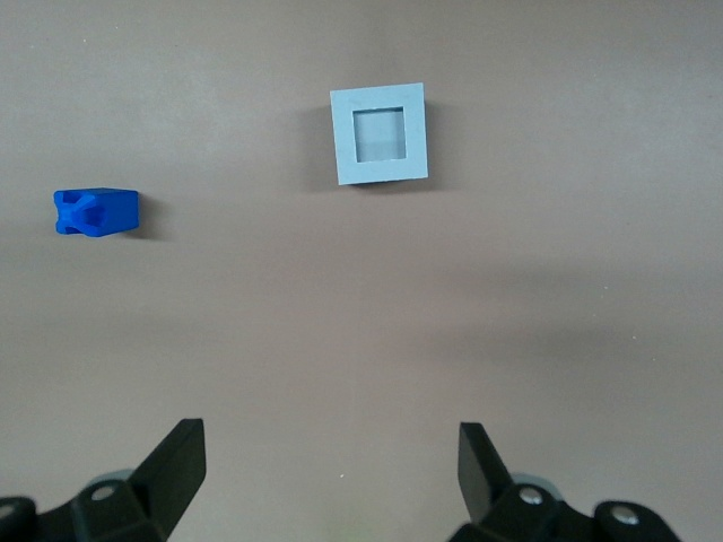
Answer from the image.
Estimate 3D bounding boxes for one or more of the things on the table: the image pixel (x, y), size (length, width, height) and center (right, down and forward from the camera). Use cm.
blue plastic block: [98, 211], [5.0, 4.9, 8.7], [-29.2, -6.9, 48.9] cm

